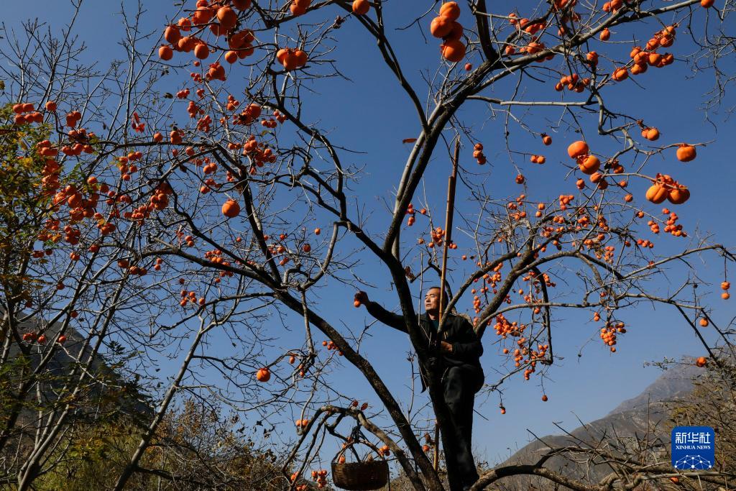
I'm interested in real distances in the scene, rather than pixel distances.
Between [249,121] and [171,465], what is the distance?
8.73 metres

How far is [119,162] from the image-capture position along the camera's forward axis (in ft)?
16.6

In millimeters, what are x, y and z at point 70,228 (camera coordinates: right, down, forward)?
(-3264, -189, 5117)

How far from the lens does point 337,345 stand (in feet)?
14.8

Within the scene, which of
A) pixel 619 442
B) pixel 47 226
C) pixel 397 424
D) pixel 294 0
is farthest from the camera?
pixel 47 226

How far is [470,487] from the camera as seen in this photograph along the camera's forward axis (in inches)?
142

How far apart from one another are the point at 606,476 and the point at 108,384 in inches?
175

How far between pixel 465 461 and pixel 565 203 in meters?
4.07

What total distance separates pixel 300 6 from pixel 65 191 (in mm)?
3325

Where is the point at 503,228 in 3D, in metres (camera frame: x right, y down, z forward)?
(1.86, -0.23, 6.39)

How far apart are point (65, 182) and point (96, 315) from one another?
1.79m

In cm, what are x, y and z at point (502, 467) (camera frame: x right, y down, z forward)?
(107, 178, 373)

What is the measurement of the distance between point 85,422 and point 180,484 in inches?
65.5

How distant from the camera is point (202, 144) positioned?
12.6 ft

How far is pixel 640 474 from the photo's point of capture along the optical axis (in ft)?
9.33

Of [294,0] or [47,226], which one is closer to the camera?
[294,0]

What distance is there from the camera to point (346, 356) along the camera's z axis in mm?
4492

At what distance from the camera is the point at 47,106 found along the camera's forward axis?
16.6ft

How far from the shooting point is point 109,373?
4.79 metres

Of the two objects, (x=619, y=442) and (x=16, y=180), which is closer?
(x=619, y=442)

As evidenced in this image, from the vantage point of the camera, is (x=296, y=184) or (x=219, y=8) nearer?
(x=219, y=8)

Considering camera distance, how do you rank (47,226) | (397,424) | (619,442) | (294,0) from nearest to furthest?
(294,0) < (619,442) < (397,424) < (47,226)

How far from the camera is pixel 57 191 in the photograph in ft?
16.0
